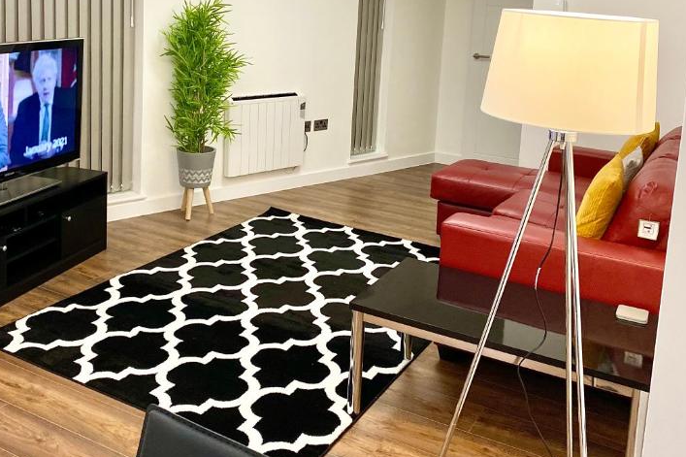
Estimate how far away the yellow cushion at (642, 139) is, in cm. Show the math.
Edge pixels: (619, 154), (660, 132)
Actual size ≈ 26.3 cm
Size in the image = √((660 − 619)² + (154 − 132)²) = 47 px
Focal length ≈ 820 px
Depth = focal length × actual size ÷ size in the image = 820 × 26.3 ÷ 47 = 458.9 cm
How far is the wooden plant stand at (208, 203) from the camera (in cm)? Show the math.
Edge pixels: (188, 187), (188, 221)
Actual size ≈ 24.0 cm
Size in the image = 221 − 187 = 34 px
Depth = focal length × actual size ÷ size in the image = 820 × 24.0 ÷ 34 = 578.8 cm
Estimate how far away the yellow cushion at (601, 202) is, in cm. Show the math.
Edge pixels: (620, 158), (583, 238)
Actual size ≈ 36.3 cm
Size in the image = √((620 − 583)² + (238 − 158)²) = 88 px
Depth = focal length × actual size ÷ size in the image = 820 × 36.3 ÷ 88 = 338.2 cm
